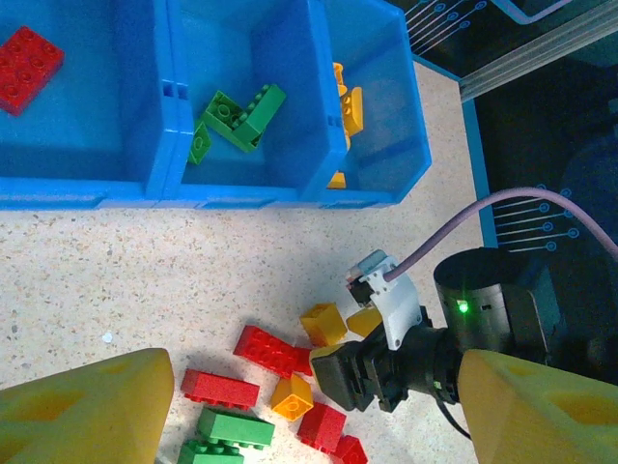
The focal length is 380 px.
Would the left-right distance between the yellow brick located at [293, 398] and the green brick located at [200, 144] start shrinking if the yellow brick located at [293, 398] rolled toward the left of the picture? yes
If the green brick located at [200, 144] is towed to the left on screen, is it being pulled toward the yellow brick located at [293, 398]? no
